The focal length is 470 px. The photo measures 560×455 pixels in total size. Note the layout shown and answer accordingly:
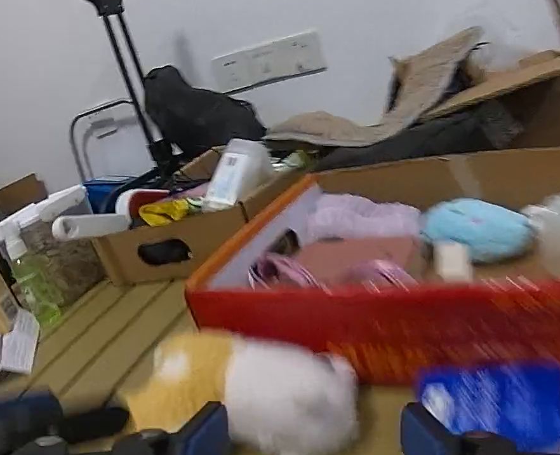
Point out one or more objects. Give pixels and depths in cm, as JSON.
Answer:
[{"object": "blue packet", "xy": [498, 401], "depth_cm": 18.6}]

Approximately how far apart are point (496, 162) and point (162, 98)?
668 millimetres

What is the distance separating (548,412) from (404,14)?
87.6 centimetres

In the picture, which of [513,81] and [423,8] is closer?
[513,81]

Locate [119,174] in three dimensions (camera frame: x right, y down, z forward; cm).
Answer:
(-44.8, -15.8, 127.7)

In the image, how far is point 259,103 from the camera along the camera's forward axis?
1.059 meters

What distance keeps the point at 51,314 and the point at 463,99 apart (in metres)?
0.540

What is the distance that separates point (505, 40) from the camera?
0.761m

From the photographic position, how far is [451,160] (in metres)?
0.403

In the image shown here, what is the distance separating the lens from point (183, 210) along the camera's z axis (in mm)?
489

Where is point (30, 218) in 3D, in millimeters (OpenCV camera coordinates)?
(-297, -20, 511)

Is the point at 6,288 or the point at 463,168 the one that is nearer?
the point at 463,168

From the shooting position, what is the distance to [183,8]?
102.5cm

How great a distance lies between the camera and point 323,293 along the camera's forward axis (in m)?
0.238

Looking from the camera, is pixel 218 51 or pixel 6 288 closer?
pixel 6 288

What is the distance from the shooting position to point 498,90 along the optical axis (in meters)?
0.454

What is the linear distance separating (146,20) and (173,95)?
35.2 cm

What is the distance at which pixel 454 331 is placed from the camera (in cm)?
21.3
